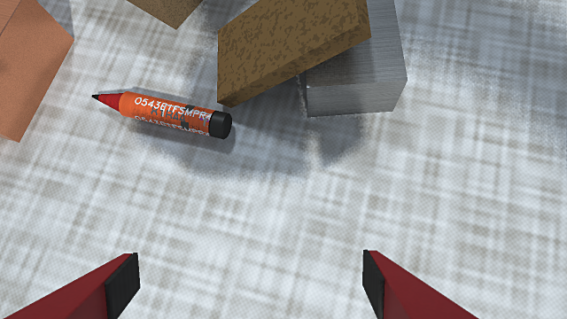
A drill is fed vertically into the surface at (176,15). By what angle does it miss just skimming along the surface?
Around 0°
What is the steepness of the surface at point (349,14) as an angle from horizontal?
Around 38°
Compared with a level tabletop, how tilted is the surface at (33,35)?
Around 90°
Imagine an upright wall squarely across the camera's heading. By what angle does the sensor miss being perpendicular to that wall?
Around 19°
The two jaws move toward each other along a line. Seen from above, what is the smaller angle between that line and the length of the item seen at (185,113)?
Around 16°
